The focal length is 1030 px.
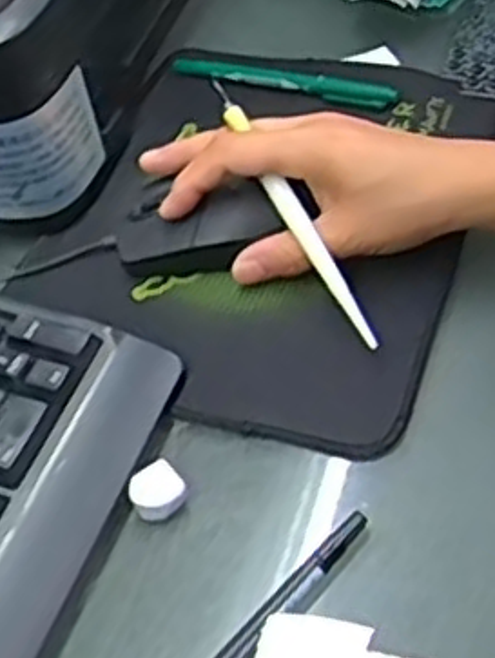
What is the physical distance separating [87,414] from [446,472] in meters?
0.147

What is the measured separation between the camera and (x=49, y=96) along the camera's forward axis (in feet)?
1.586

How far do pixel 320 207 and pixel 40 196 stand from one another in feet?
0.467

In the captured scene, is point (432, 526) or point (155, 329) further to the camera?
point (155, 329)

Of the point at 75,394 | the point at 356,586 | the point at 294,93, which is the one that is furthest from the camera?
the point at 294,93

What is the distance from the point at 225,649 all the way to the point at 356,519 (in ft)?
0.219

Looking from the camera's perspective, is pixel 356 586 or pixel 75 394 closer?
pixel 356 586

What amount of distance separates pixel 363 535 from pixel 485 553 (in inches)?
1.83

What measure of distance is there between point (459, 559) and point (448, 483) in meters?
0.031

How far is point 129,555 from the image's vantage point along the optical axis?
415mm

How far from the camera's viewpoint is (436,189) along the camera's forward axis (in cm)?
44.3

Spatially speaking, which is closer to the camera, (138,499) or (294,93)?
(138,499)

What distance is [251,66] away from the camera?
23.31 inches

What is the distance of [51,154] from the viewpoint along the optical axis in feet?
1.646

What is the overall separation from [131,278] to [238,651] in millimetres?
192

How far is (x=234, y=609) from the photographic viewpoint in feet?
1.285

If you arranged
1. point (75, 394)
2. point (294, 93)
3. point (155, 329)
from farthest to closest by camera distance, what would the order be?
point (294, 93), point (155, 329), point (75, 394)

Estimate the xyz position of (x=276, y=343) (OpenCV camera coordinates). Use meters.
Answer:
(0.013, 0.006, 0.460)

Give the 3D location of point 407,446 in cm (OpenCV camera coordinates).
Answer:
(6.5, 4.8, 42.5)

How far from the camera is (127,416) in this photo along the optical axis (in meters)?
0.441

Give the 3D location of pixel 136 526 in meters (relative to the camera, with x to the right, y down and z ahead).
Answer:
(-0.043, 0.077, 0.422)

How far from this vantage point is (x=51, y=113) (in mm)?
494

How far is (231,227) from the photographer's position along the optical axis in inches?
18.90
